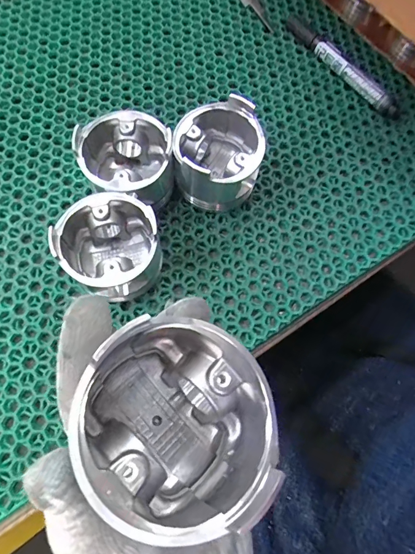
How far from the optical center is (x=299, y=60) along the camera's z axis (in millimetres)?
374

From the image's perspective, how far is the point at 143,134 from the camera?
0.984 ft

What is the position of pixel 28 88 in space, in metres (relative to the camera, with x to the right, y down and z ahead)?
(-0.169, -0.178, 0.357)

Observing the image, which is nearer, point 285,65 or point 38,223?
point 38,223

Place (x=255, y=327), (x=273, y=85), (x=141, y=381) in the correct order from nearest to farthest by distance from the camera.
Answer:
(x=141, y=381) → (x=255, y=327) → (x=273, y=85)

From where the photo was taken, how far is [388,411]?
13.00 inches

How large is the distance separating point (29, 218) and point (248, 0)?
31.3 centimetres

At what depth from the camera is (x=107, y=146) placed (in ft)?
1.020

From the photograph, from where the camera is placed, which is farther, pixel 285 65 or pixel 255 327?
pixel 285 65

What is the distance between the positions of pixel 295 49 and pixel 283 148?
0.115 m

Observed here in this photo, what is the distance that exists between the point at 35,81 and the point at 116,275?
235 mm

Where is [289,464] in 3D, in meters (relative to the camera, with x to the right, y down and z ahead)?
(0.080, 0.182, 0.368)

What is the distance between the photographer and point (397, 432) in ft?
0.969

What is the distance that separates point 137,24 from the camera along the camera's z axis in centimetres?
38.1

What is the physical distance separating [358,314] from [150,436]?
0.403 meters

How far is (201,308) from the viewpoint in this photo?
175mm

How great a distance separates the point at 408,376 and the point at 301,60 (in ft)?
1.073

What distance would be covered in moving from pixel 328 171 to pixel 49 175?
24.8cm

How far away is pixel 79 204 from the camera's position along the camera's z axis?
10.61 inches

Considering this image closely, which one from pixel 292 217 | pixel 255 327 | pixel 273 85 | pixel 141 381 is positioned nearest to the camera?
pixel 141 381

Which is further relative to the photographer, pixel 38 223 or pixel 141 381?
pixel 38 223

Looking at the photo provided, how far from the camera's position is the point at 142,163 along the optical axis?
1.065ft

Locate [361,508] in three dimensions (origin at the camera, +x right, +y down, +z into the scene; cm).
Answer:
(10.3, 15.4, 25.3)
